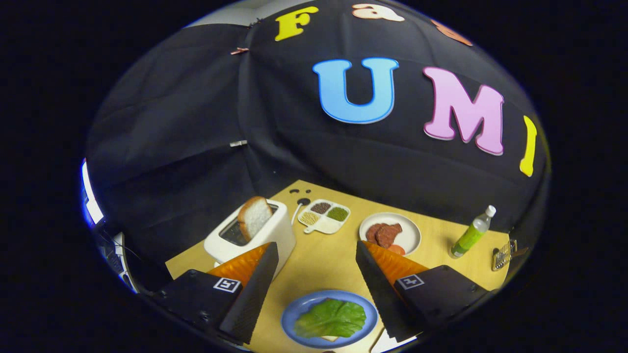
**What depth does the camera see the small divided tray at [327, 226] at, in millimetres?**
From where the picture was taken, the small divided tray at [327, 226] is about 498 mm away.

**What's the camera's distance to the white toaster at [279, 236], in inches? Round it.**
The white toaster at [279, 236] is at a depth of 13 in.

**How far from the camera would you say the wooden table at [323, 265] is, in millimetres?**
The depth of the wooden table at [323, 265] is 372 mm.

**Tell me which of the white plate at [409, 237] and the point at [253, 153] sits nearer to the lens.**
In this photo, of the white plate at [409, 237] and the point at [253, 153], the one closer to the camera is the white plate at [409, 237].

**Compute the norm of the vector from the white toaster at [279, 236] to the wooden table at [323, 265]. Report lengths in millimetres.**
The white toaster at [279, 236] and the wooden table at [323, 265] are 152 mm apart.

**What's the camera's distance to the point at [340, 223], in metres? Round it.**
The range from the camera to the point at [340, 223] is 0.51 m.

